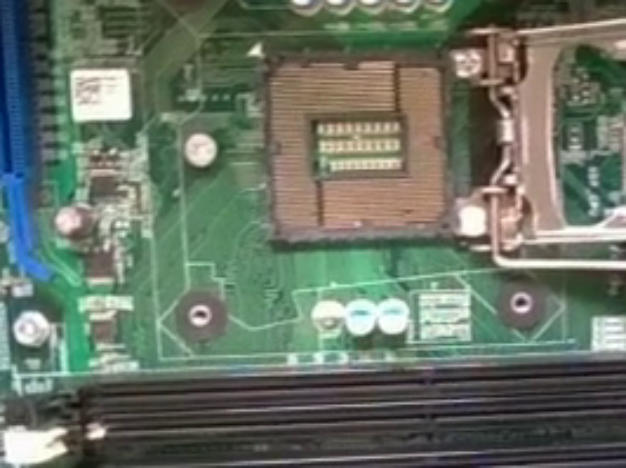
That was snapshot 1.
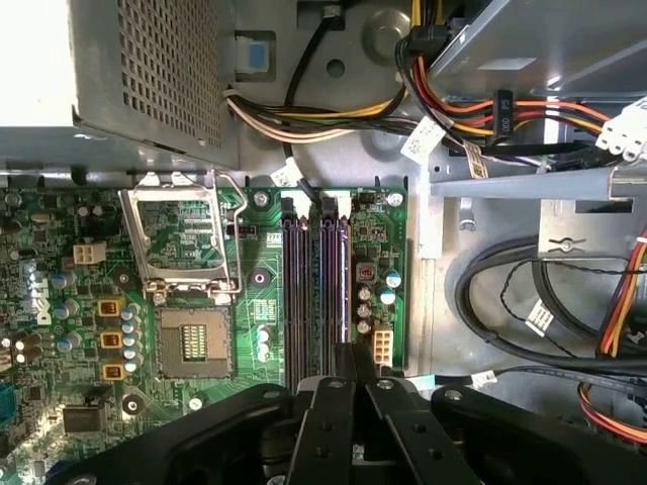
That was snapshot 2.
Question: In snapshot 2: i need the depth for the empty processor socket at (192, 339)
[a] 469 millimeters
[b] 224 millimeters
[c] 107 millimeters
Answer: [b] 224 millimeters

